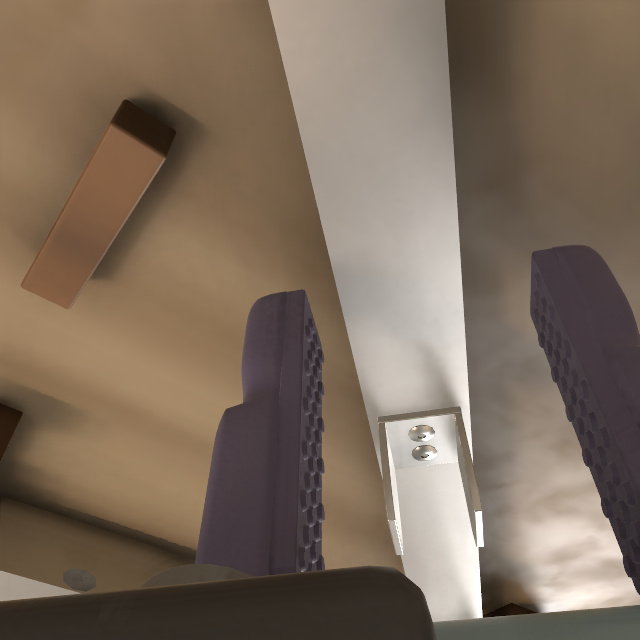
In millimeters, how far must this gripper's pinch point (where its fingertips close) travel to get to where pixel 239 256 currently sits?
39

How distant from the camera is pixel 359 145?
0.10 metres

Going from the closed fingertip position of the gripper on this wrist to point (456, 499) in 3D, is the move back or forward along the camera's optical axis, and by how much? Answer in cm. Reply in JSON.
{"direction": "forward", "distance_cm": 5.7}

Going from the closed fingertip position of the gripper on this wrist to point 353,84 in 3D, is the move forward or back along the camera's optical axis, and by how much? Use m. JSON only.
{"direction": "back", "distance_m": 0.023}

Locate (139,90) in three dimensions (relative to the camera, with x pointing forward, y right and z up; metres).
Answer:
(0.121, -0.036, 0.046)

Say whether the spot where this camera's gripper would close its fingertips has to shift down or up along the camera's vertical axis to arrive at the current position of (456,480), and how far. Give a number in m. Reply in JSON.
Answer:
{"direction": "down", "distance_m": 0.045}

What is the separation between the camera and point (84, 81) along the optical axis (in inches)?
4.73

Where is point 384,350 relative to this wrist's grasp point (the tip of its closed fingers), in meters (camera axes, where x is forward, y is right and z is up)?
(0.016, 0.015, -0.007)

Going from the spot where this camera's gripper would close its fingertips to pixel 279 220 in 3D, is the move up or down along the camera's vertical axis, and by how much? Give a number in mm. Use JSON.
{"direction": "up", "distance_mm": 23}

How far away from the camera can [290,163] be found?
0.434 ft

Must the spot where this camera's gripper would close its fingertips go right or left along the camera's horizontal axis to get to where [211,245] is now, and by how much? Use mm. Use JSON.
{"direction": "left", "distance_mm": 26}

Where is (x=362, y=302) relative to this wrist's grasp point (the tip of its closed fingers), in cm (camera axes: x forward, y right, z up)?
(0.7, 0.9, 0.3)

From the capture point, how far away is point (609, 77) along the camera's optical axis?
0.12 metres

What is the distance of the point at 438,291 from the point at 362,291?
0.02m

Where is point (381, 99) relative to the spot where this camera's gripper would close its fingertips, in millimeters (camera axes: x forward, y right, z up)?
(-21, 10, 35)

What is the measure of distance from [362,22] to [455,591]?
0.636 ft

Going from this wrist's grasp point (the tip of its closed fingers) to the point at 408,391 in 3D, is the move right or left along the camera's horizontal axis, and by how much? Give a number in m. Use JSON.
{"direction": "right", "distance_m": 0.022}

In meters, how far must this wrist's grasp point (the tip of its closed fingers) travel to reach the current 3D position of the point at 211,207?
0.04

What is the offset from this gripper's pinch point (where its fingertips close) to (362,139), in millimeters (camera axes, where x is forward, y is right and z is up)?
(-17, 8, 30)
